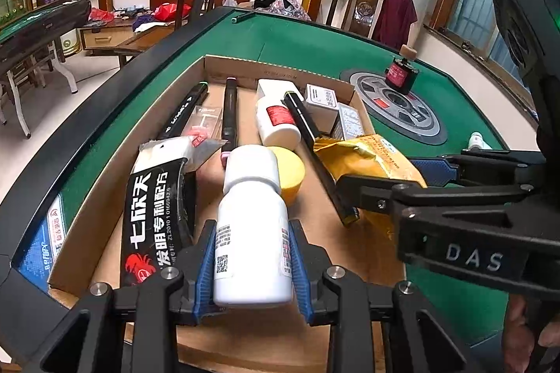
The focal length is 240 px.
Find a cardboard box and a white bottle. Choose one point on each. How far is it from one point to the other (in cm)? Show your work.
Cardboard box: at (269, 344), depth ≈ 11.2 cm
White bottle: at (252, 252), depth ≈ 8.7 cm
Gap in the image plane ≈ 7.3 cm
Depth gap = 11.2 - 8.7 = 2.5 cm
Straight-line distance = sqrt(gap in the image plane^2 + depth gap^2) = sqrt(7.3^2 + 2.5^2) = 7.7 cm
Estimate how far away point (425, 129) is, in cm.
31.4
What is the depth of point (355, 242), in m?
0.17
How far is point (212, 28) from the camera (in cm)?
47.6
